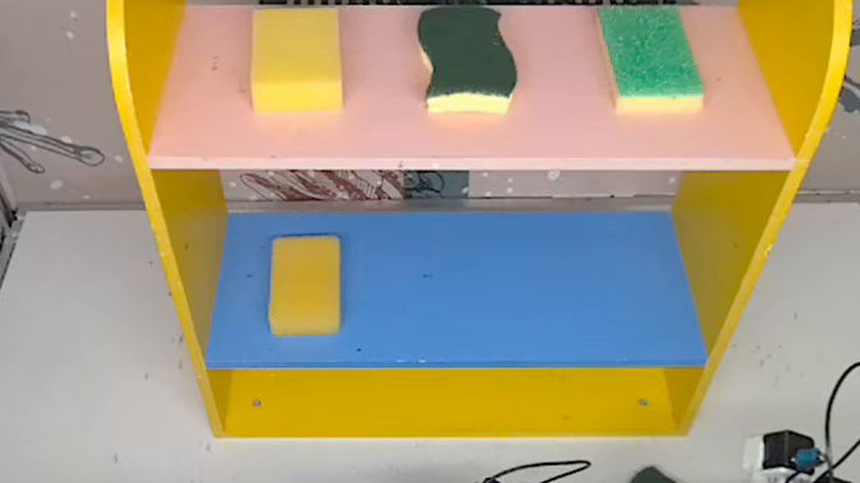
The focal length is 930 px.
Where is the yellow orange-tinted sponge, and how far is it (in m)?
(304, 270), 0.946 m
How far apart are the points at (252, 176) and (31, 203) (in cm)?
30.4
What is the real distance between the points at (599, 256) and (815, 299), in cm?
34.1
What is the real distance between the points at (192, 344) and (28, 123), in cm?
48.3
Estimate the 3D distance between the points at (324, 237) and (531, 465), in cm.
39.5
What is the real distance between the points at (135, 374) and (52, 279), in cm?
19.3
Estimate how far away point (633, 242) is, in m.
1.000
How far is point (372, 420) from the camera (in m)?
1.006
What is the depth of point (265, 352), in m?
0.911
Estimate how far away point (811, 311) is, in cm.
112.2
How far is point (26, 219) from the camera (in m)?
1.236
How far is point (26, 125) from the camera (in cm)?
118.1
